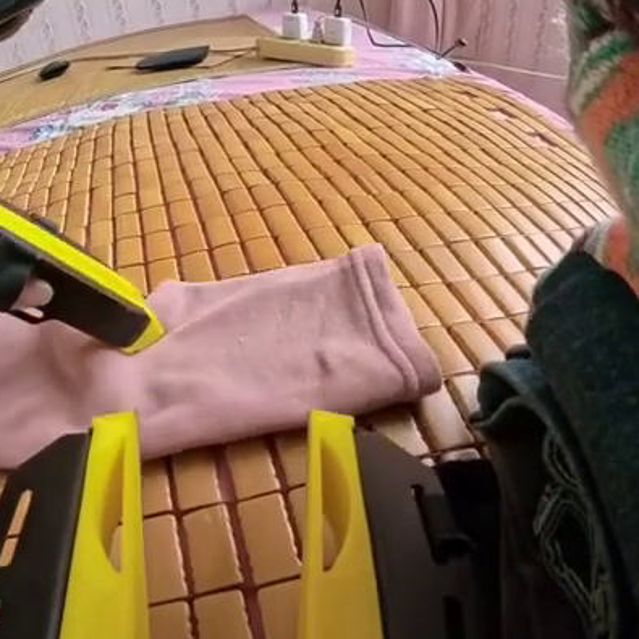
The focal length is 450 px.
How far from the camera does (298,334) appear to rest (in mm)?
233

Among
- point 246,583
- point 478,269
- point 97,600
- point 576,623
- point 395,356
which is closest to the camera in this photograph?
point 97,600

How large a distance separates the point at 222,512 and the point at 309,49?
2.607ft

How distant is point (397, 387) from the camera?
0.211 metres

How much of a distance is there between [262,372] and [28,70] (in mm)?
1407

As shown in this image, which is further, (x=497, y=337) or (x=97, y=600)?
(x=497, y=337)

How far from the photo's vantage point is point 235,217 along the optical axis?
0.344 metres

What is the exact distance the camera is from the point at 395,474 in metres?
0.095

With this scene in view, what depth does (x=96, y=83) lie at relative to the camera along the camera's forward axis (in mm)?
780

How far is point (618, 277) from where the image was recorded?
8.5cm

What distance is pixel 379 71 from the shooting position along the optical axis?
70.2 centimetres

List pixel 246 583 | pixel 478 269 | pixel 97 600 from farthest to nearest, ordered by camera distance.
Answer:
pixel 478 269 > pixel 246 583 > pixel 97 600

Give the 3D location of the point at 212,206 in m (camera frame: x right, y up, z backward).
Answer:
(-0.083, 0.094, -0.361)

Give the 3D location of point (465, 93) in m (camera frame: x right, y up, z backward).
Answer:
(0.219, 0.331, -0.627)

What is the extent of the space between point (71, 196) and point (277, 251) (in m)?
0.245

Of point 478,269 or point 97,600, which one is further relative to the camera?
point 478,269

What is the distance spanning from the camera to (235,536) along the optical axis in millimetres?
164

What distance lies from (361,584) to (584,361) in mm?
59

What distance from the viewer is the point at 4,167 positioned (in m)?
0.511

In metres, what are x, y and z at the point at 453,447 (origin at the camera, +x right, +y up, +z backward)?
(0.063, -0.055, -0.201)

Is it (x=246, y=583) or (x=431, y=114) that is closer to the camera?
(x=246, y=583)

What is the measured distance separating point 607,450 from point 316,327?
0.572ft

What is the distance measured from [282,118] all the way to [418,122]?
0.508ft
